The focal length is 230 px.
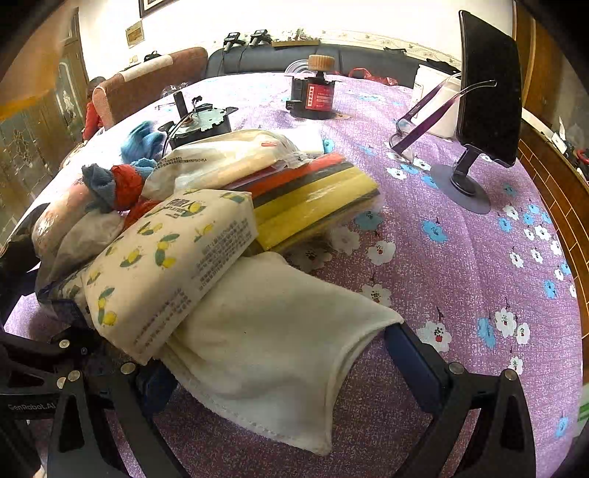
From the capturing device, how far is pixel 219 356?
0.256ft

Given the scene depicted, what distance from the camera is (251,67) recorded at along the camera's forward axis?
1.105 m

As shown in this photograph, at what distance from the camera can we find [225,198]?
0.092m

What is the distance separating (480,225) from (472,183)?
7.3cm

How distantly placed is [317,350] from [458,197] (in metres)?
0.210

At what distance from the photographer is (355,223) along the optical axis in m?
0.156

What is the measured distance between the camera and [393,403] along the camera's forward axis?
0.087m

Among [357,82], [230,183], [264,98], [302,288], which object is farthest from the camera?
[357,82]

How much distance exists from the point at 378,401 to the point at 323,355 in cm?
4.2

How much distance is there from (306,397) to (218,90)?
605mm

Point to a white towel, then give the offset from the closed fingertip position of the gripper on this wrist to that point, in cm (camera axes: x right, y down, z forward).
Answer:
(280, 341), offset (-0.5, -0.1, -4.3)

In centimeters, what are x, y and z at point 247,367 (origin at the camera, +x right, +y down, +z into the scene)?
(-1.7, 4.4, 7.8)

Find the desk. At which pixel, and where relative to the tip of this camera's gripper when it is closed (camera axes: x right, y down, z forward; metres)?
(460, 257), offset (0.129, -0.034, 0.008)

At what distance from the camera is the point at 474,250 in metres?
0.140

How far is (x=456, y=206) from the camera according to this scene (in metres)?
0.172

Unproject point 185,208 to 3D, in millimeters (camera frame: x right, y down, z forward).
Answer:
(-45, -19, 88)

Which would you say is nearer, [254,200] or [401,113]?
[254,200]

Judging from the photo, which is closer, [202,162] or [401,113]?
[202,162]

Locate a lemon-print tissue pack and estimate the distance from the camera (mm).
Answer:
(172, 265), 69 mm

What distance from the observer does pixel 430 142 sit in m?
0.239
